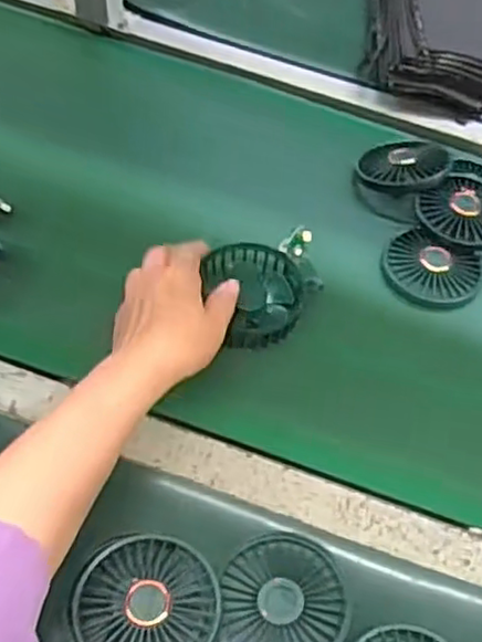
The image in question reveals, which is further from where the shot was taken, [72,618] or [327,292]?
[327,292]

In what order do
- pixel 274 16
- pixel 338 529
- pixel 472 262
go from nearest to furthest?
pixel 338 529 < pixel 472 262 < pixel 274 16

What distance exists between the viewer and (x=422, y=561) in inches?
18.36

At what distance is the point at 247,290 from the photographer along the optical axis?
59.0 cm

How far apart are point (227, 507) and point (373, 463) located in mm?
285

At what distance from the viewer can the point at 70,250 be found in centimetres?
63.7

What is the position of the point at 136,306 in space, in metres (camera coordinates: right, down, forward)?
(-0.072, -0.009, 0.504)

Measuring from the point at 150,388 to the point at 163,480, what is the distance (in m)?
0.077

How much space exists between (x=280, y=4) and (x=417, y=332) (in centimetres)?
41.9

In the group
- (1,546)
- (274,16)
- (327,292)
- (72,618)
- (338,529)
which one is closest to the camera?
(1,546)

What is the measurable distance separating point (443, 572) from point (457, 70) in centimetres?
48.2

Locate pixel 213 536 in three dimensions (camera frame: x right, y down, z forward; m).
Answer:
(-0.018, 0.140, 0.457)

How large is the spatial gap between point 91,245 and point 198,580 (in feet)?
1.069

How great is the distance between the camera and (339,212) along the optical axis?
0.698 meters

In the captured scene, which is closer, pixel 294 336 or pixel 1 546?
pixel 1 546

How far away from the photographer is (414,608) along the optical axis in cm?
44.0

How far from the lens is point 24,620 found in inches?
13.92

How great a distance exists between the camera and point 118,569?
438 mm

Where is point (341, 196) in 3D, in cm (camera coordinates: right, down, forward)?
(9.5, -11.6, 69.7)

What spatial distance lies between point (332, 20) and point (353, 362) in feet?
1.339

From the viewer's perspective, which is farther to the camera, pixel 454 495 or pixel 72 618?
pixel 454 495

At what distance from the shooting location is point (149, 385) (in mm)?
449

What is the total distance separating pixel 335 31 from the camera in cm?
85.7
